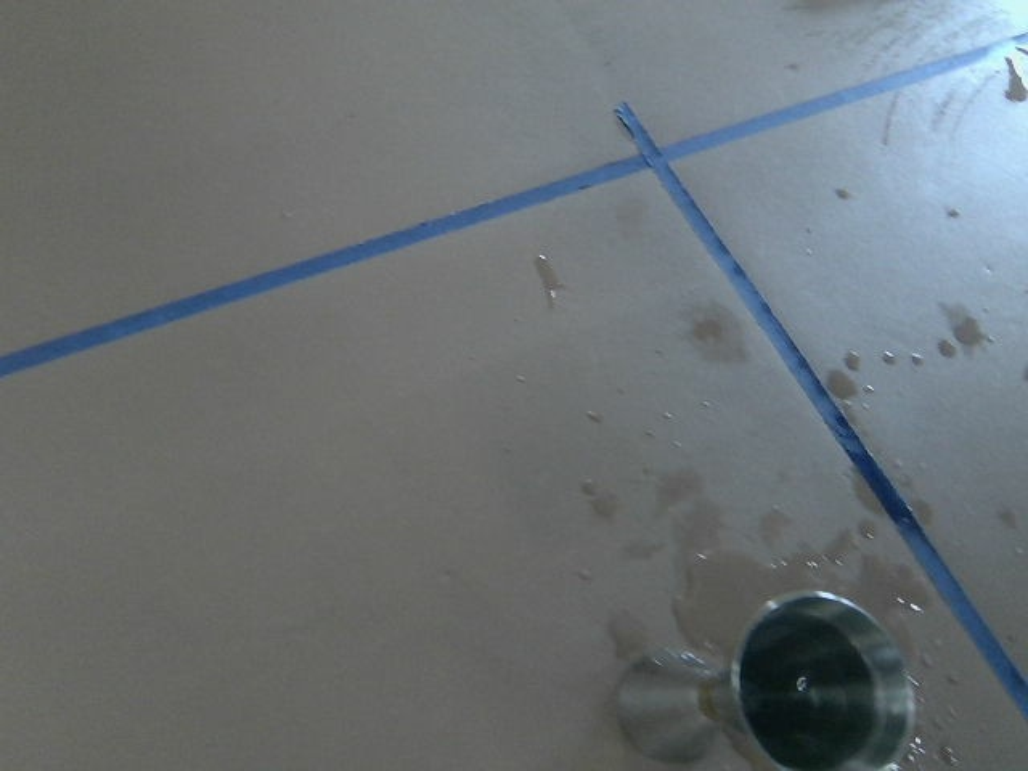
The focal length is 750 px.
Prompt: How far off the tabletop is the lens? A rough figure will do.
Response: roughly 12 inches

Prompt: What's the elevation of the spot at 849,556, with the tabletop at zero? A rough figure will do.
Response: roughly 0 inches

